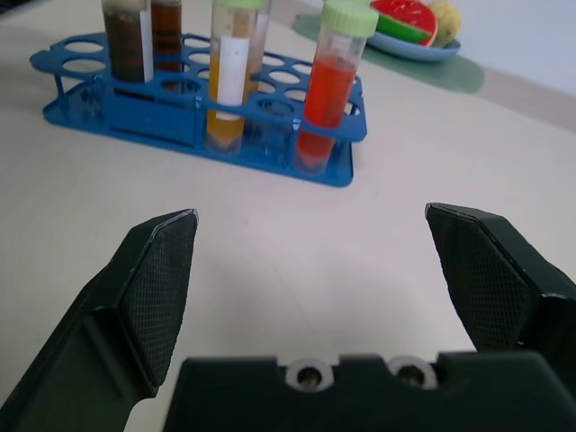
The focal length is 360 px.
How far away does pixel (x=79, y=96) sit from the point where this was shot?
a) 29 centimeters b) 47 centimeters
a
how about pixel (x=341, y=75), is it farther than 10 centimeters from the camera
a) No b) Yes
b
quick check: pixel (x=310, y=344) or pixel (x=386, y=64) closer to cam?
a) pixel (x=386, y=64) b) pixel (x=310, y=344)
b
